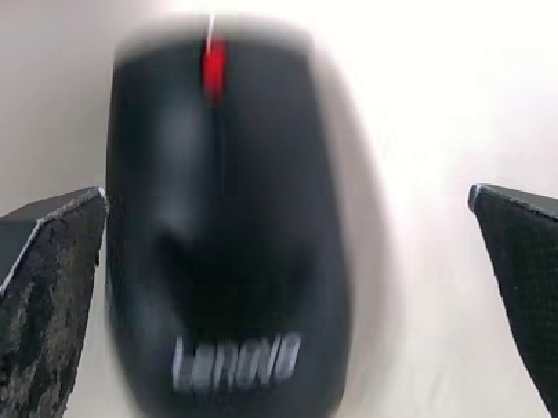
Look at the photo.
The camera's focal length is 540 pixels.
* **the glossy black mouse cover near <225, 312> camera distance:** 11.6 cm
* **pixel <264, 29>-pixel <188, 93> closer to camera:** pixel <188, 93>
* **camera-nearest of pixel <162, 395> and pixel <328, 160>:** pixel <162, 395>
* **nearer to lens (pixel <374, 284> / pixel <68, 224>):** pixel <68, 224>
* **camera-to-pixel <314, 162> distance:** 13.5 cm
